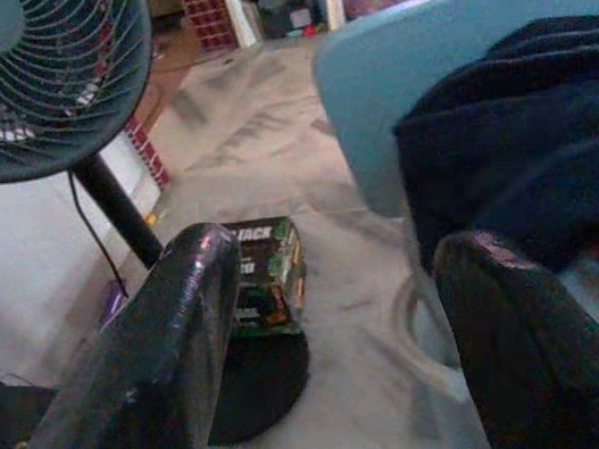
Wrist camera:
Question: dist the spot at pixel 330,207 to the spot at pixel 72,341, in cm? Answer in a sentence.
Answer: distance from the spot at pixel 330,207 to the spot at pixel 72,341 is roughly 66.7 cm

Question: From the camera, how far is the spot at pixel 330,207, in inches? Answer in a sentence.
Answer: From the viewpoint of this photo, the spot at pixel 330,207 is 45.4 in away.

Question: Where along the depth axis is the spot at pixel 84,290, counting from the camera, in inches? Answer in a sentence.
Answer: The spot at pixel 84,290 appears at a camera distance of 42.5 in.

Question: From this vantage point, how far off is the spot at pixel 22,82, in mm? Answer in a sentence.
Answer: The estimated depth of the spot at pixel 22,82 from the camera is 401 mm.

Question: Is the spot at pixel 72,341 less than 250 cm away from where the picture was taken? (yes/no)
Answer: Yes.

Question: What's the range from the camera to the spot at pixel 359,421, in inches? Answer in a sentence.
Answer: The spot at pixel 359,421 appears at a camera distance of 31.1 in.

